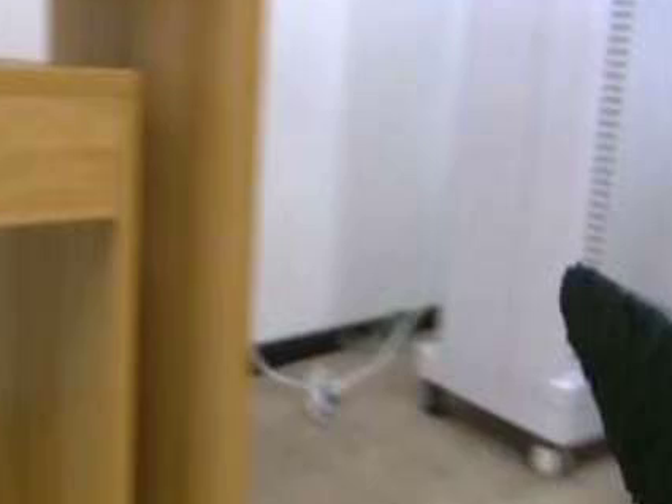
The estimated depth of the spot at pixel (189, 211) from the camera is 0.72 metres.
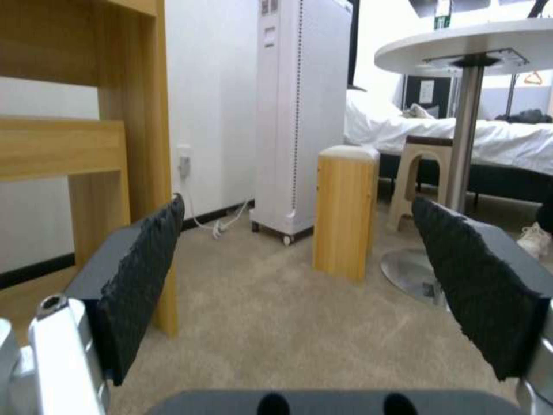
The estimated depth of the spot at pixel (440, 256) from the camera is 0.11 metres.
